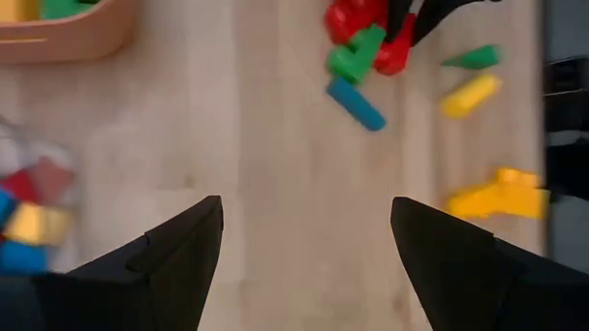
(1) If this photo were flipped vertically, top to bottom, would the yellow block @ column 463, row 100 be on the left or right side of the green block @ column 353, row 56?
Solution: right
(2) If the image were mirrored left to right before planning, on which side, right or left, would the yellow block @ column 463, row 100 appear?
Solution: left
